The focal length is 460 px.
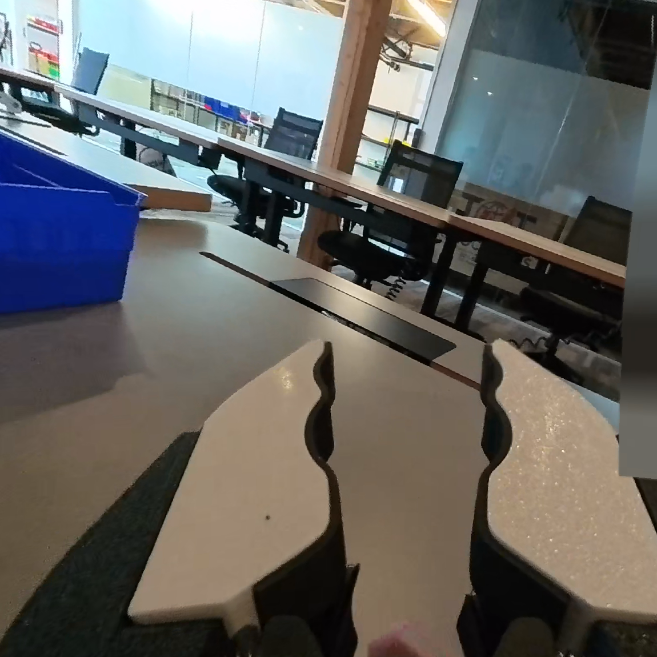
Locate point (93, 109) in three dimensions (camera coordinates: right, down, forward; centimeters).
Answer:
(-132.1, -124.6, 319.8)

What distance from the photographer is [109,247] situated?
451mm

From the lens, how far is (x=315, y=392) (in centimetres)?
10.3

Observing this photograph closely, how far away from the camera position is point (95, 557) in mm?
71

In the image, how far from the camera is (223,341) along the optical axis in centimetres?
45.8

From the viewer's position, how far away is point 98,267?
452mm

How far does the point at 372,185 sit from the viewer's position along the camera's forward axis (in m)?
2.511

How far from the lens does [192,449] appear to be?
0.090 m

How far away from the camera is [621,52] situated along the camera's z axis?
3218 millimetres

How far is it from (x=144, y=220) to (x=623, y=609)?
2.729 ft

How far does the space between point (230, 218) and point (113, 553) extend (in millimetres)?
4400

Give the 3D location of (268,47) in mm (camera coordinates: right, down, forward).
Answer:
(-481, -2638, 4957)

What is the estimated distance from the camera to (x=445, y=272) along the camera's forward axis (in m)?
2.185

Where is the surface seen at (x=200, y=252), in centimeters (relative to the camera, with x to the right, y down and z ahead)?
(-17.0, -10.1, 71.7)

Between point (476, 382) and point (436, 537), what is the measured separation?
10.87 inches
